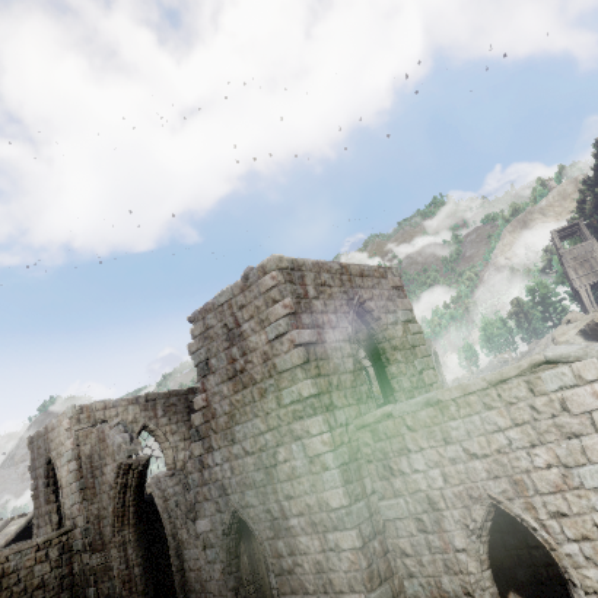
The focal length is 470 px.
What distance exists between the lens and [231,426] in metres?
13.4

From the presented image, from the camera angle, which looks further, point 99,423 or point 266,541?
point 99,423

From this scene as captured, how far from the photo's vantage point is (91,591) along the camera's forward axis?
18.3 m

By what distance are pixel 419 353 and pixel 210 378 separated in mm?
6573

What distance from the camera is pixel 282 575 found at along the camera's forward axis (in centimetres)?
1190

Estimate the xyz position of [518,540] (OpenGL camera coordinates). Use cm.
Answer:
(567, -621, -1202)

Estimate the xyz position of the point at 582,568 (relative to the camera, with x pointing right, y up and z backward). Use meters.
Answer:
(5.01, -4.74, -8.18)

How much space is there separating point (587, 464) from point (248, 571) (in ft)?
31.4

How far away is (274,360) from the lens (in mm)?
12131

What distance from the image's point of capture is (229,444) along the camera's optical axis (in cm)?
1340

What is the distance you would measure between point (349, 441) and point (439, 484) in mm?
2286

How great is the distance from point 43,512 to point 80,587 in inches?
186

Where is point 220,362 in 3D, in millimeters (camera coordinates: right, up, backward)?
(-2207, -1826, -13723)

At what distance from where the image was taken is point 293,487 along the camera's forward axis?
11631 millimetres

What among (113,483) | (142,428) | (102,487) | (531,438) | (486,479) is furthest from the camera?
(142,428)

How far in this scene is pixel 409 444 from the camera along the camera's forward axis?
10637 millimetres

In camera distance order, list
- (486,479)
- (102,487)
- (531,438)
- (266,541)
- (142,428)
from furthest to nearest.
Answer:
(142,428) → (102,487) → (266,541) → (486,479) → (531,438)

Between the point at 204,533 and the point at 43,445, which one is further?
the point at 43,445

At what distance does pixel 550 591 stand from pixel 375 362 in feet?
25.9

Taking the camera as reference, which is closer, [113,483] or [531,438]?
[531,438]

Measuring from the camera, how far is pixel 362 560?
10.2 metres

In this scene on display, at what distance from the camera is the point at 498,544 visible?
12385 mm

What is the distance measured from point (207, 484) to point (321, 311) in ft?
20.3
